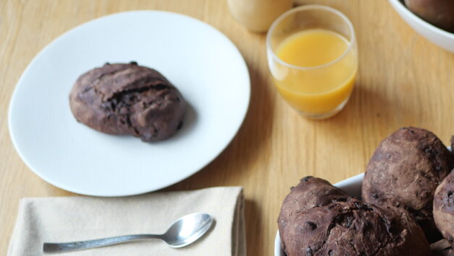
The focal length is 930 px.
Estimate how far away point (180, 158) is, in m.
0.78
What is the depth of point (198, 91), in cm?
82.5
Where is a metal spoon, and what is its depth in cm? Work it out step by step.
Location: (169, 236)
Edges: (44, 250), (211, 225)
Span in the image = √((211 − 44)² + (250 − 225)²) = 169 px
Real span ≈ 13.5 cm
Depth = focal length × real span ÷ span in the image = 930 × 13.5 ÷ 169 = 74.3 cm
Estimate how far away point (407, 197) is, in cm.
66.6
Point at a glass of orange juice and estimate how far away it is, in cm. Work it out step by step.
Location: (314, 60)
Edges: (304, 6), (322, 117)
Span in the image = √((322 − 304)² + (117 − 6)²) = 112 px
Real span ≈ 9.8 cm
Depth = focal length × real span ÷ span in the image = 930 × 9.8 ÷ 112 = 81.4 cm
